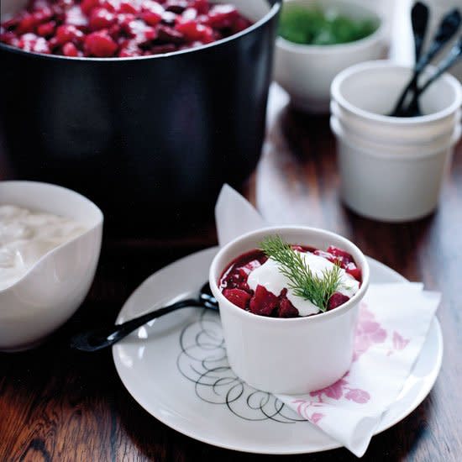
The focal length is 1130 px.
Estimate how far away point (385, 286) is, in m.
0.74
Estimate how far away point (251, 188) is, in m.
0.88
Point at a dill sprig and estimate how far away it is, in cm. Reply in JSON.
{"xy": [302, 273], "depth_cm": 65.7}
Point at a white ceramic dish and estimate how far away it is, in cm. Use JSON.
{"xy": [203, 364], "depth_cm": 70.5}
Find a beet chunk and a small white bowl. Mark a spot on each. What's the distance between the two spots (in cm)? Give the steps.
Beet chunk: pixel (263, 301), depth ≈ 65.8 cm
Small white bowl: pixel (295, 337), depth ≈ 65.2 cm
Offset in the image plane ≈ 2.7 cm
Depth offset = 65.8 - 65.2 = 0.6 cm
Straight-line distance = √(offset in the image plane² + depth offset²) = √(2.7² + 0.6²) = 2.8 cm
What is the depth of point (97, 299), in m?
0.78
